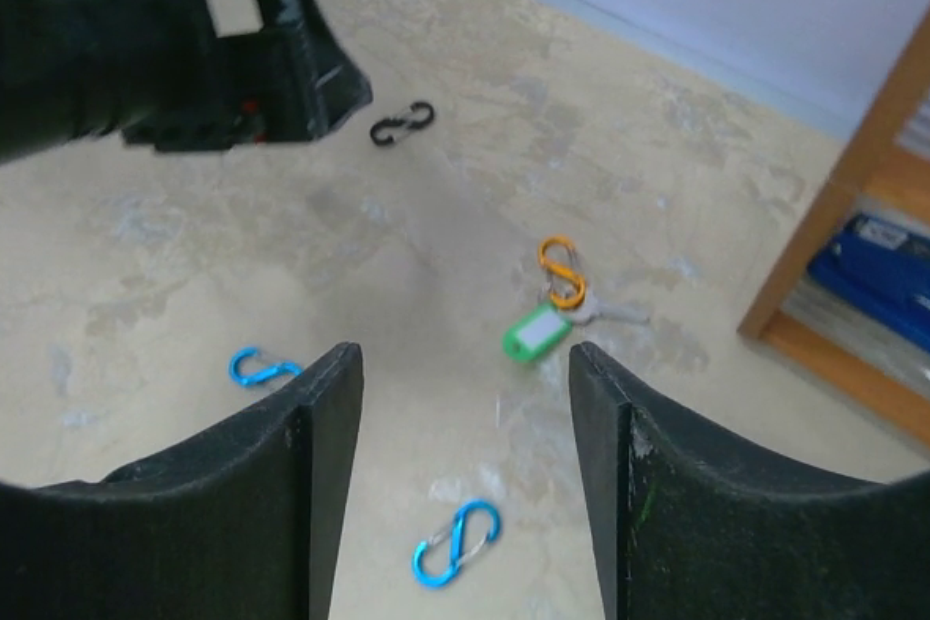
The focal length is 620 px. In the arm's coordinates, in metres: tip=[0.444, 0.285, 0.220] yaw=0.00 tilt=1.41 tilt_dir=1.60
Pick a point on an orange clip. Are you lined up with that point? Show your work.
Orange clip: at (565, 272)
Spot straight below the gripper: (523, 507)
Gap right in the picture ≈ 0.032 m
Gap up in the picture ≈ 0.136 m
Picture right, in the arm's axes = (cos(yaw), sin(yaw)) = (cos(0.00), sin(0.00)) = (1.000, 0.000)
Picture up, in the arm's axes = (-sin(yaw), cos(yaw)) = (0.000, 1.000)
Move = gap right × picture right + gap up × picture up = 0.032 × (1.000, 0.000) + 0.136 × (0.000, 1.000) = (0.032, 0.136) m
Goal = tip + move = (0.444, 0.285) + (0.032, 0.136) = (0.476, 0.421) m
Length of the move = √(0.032² + 0.136²) = 0.140 m
Lined up (within 0.02 m)? 0.140 ≥ 0.02, so no
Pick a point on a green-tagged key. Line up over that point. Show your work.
Green-tagged key: at (541, 328)
Spot straight below the gripper: (523, 507)
Gap right in the picture ≈ 0.015 m
Gap up in the picture ≈ 0.098 m
Picture right, in the arm's axes = (cos(yaw), sin(yaw)) = (cos(0.00), sin(0.00)) = (1.000, 0.000)
Picture up, in the arm's axes = (-sin(yaw), cos(yaw)) = (0.000, 1.000)
Move = gap right × picture right + gap up × picture up = 0.015 × (1.000, 0.000) + 0.098 × (0.000, 1.000) = (0.015, 0.098) m
Goal = tip + move = (0.444, 0.285) + (0.015, 0.098) = (0.459, 0.383) m
Length of the move = √(0.015² + 0.098²) = 0.099 m
Lined up already (within 0.02 m)? 0.099 ≥ 0.02, so no
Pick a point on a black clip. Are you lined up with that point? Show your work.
Black clip: at (418, 115)
Spot straight below the gripper: (523, 507)
Gap right in the picture ≈ -0.065 m
Gap up in the picture ≈ 0.278 m
Picture right, in the arm's axes = (cos(yaw), sin(yaw)) = (cos(0.00), sin(0.00)) = (1.000, 0.000)
Picture up, in the arm's axes = (-sin(yaw), cos(yaw)) = (0.000, 1.000)
Move = gap right × picture right + gap up × picture up = -0.065 × (1.000, 0.000) + 0.278 × (0.000, 1.000) = (-0.065, 0.278) m
Goal = tip + move = (0.444, 0.285) + (-0.065, 0.278) = (0.379, 0.563) m
Length of the move = √((-0.065)² + 0.278²) = 0.285 m
Lined up (within 0.02 m)? 0.285 ≥ 0.02, so no
